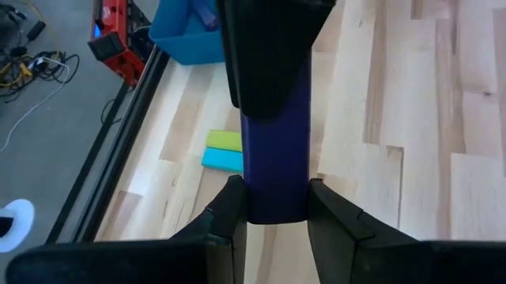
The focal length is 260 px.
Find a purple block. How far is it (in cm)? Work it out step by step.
Pixel: (274, 158)
Endpoints: (243, 141), (308, 142)
Apparent size = √((308 - 243)² + (142 - 141)²) = 65 px
True size ≈ 2.3 cm
Distance = focal length × true size / apparent size = 260 × 2.3 / 65 = 9.2 cm
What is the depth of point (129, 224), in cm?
33.6
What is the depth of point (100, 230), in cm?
34.4
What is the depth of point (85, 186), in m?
1.47
